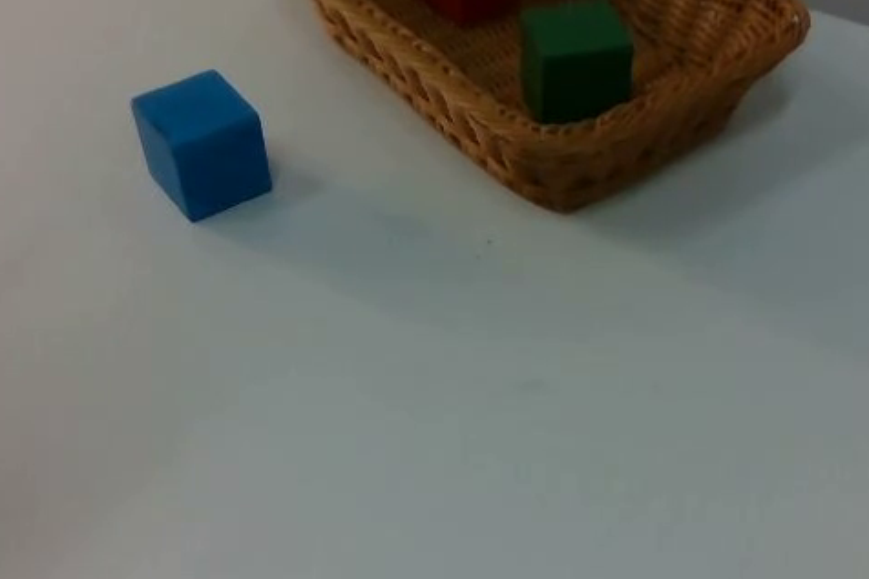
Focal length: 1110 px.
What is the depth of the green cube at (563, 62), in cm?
61.0
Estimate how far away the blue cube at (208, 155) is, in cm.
55.9
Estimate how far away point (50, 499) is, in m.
0.473
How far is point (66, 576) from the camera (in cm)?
44.9
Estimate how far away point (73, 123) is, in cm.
64.2
